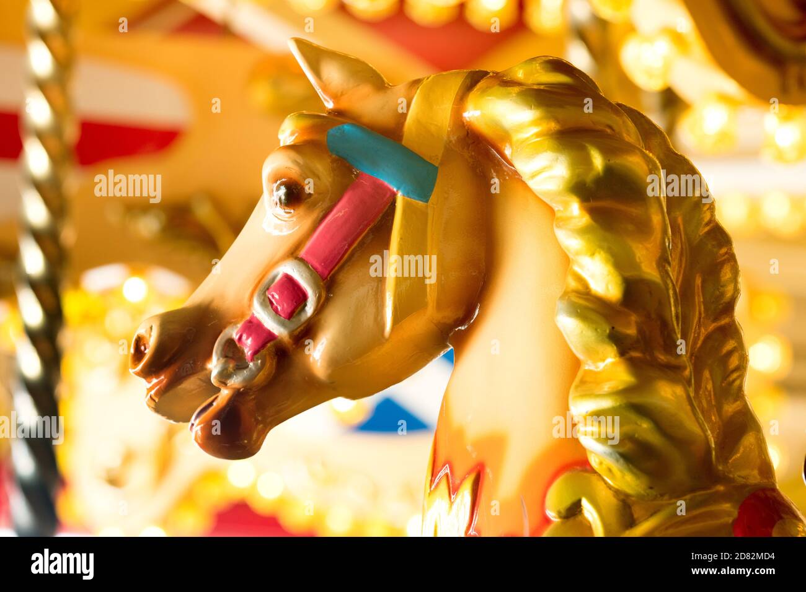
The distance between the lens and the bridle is 5.0 ft.
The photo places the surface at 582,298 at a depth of 4.7 ft.
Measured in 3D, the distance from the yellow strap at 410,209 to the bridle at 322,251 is 0.3 ft.
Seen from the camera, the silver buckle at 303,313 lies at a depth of 5.0 ft.
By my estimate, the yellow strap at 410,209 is 5.0 ft from the camera.
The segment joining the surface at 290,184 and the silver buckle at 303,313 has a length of 0.4 ft.
